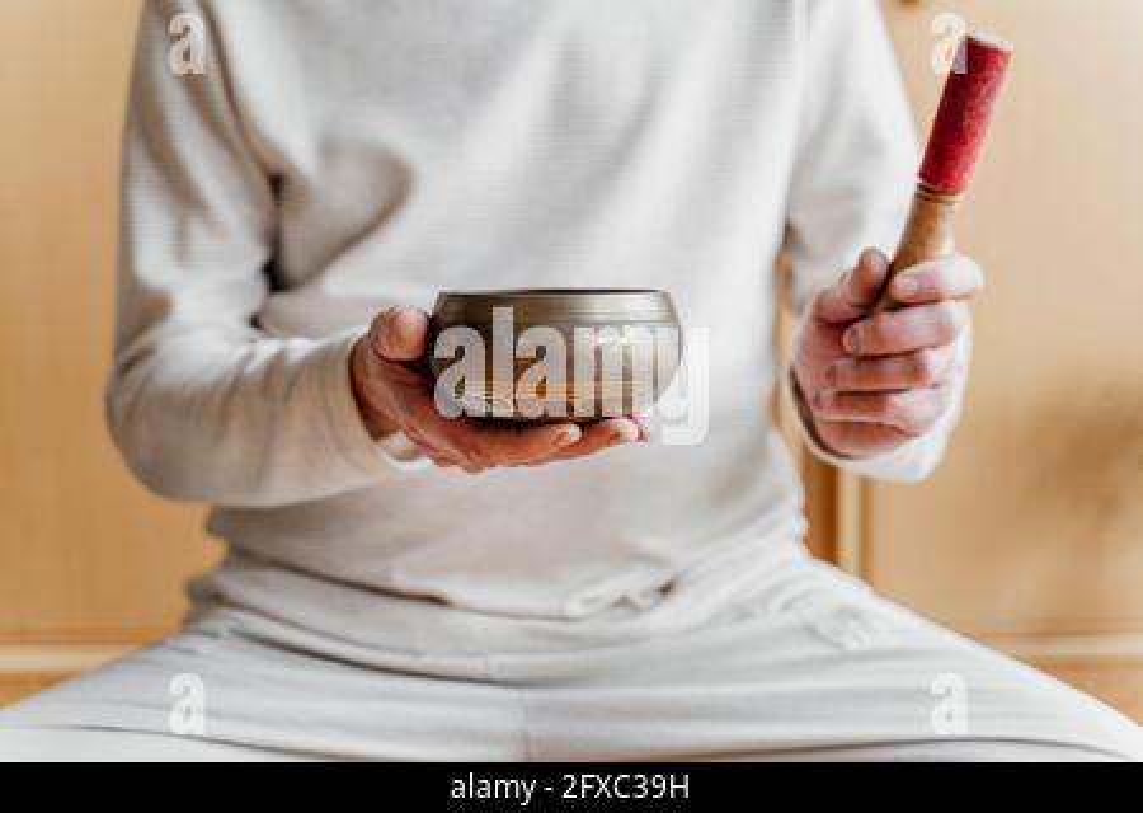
how much deeper in the frame is the point at (x=948, y=588) than the tibetan singing bowl at (x=554, y=351)
Answer in cm.
Answer:
57 centimetres
More than 200 centimetres between the camera and the wooden mallet handle? Reply YES or NO.
Answer:
NO
From where this photo was taken, how far away is the point at (x=11, y=631), in cm?
Answer:
168 centimetres
For this image, is the camera closer to the point at (x=969, y=600) or not, when compared with the point at (x=715, y=120)? Reply YES or NO.
Answer:
NO
Distance, the tibetan singing bowl at (x=554, y=351) to the wooden mallet handle at (x=951, y=151), in cm?
Answer:
26 centimetres
